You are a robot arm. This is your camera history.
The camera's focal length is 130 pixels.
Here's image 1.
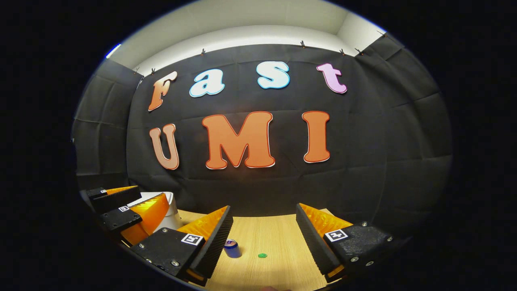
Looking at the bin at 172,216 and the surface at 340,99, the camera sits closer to the bin at 172,216.
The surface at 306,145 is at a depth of 62.0 cm.
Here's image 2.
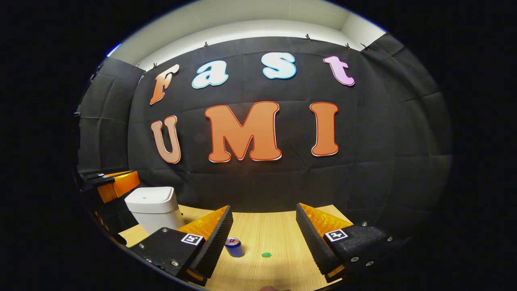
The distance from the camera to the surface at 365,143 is 56.0 cm.
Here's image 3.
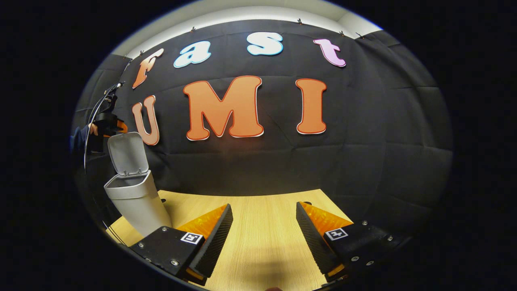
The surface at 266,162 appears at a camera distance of 59.9 cm.
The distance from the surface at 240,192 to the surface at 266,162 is 25.0 cm.
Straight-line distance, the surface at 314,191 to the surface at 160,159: 92.0 cm.
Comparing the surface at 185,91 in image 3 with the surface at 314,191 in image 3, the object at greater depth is the surface at 314,191 in image 3.
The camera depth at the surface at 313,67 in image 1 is 60.9 cm.
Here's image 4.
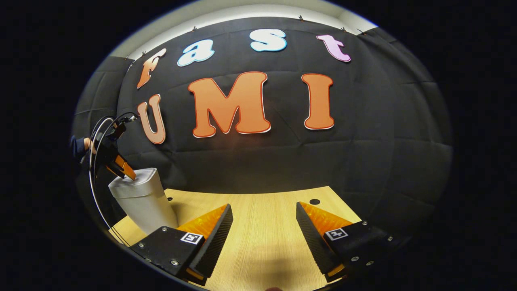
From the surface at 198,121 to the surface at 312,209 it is 57.5 cm.
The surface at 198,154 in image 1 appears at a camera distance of 63.6 cm.
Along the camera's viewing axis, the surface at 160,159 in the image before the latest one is 57.7 cm out.
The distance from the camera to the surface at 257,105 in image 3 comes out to 51.8 cm.
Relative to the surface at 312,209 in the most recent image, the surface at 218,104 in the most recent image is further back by 39.1 cm.
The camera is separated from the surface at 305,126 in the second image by 57.4 cm.
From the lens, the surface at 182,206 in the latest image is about 52.2 cm away.
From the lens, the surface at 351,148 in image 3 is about 59.3 cm away.
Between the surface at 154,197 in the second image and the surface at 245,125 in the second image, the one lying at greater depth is the surface at 245,125 in the second image.
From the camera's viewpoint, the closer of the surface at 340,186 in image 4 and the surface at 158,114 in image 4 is the surface at 158,114 in image 4.
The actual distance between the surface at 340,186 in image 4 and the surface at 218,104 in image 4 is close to 82.9 cm.
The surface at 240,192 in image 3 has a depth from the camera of 66.1 cm.
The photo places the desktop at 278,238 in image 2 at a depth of 43.6 cm.
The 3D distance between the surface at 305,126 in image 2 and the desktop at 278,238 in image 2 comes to 60.0 cm.
